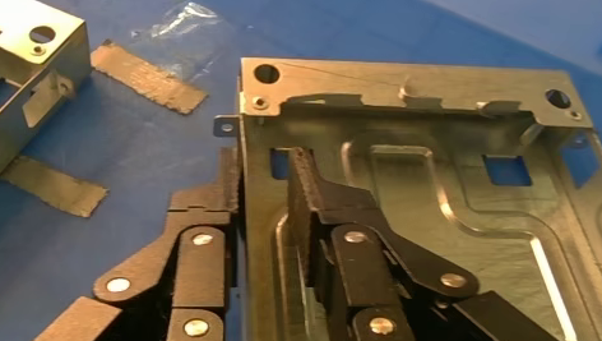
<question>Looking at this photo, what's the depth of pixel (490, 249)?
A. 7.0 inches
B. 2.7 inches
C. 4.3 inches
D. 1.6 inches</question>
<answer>A</answer>
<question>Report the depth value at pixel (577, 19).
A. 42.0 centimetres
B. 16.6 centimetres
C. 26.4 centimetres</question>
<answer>C</answer>
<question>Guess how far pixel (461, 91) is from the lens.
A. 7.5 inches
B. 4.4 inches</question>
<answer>A</answer>
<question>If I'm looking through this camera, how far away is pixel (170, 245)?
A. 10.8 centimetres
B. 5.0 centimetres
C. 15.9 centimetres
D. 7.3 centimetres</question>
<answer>A</answer>
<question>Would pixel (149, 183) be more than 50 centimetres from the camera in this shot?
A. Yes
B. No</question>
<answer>B</answer>
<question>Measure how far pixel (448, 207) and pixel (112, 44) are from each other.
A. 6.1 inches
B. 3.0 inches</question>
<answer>A</answer>
